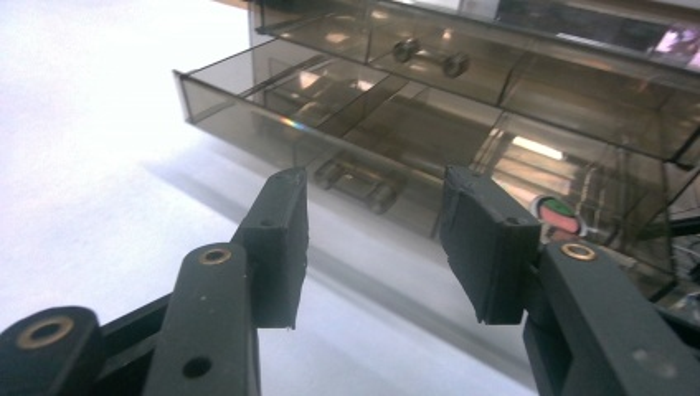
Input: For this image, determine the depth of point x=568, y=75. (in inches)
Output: Roughly 5.9 in from the viewpoint.
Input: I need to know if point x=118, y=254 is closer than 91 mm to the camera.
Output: no
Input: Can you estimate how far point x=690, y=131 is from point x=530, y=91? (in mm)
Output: About 60 mm.
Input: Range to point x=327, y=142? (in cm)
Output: Around 15.1 cm.
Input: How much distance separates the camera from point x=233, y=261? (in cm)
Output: 6.9 cm.
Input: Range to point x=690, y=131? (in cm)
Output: 13.8 cm, roughly.
